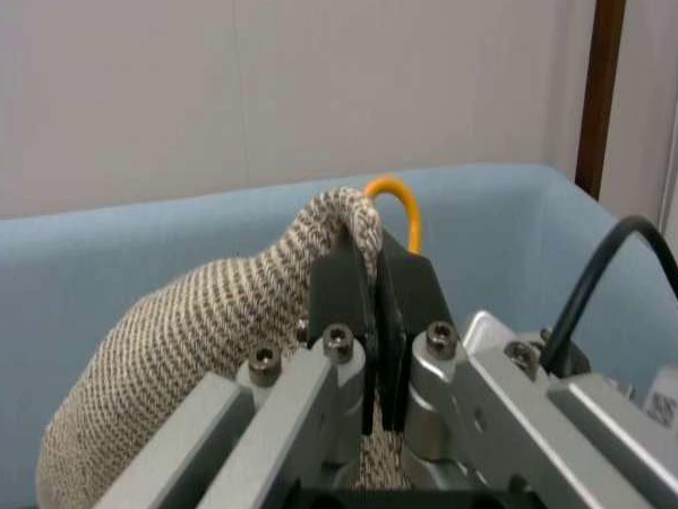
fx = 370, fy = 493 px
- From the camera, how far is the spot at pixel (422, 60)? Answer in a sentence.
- From the viewpoint of this photo, the spot at pixel (422, 60) is 0.818 meters away.
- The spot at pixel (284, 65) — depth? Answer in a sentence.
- From the look of it, the spot at pixel (284, 65) is 0.756 meters from the camera.
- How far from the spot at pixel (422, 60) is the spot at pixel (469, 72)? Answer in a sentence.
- Measured point to point, the spot at pixel (469, 72) and the spot at pixel (422, 60) are 0.118 meters apart.
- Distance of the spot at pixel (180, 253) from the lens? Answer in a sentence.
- From the viewpoint of this photo, the spot at pixel (180, 253) is 0.650 meters away.
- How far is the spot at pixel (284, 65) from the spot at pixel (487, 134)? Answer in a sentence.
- The vector from the spot at pixel (284, 65) to the spot at pixel (487, 134) has a length of 0.497 meters.
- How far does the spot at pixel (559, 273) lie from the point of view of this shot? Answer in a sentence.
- The spot at pixel (559, 273) has a depth from the camera of 0.730 meters.
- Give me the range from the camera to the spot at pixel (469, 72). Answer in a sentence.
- From the viewpoint of this photo, the spot at pixel (469, 72) is 0.848 meters away.
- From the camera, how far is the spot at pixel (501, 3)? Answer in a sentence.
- The z-distance from the camera to the spot at pixel (501, 3) is 0.827 meters.
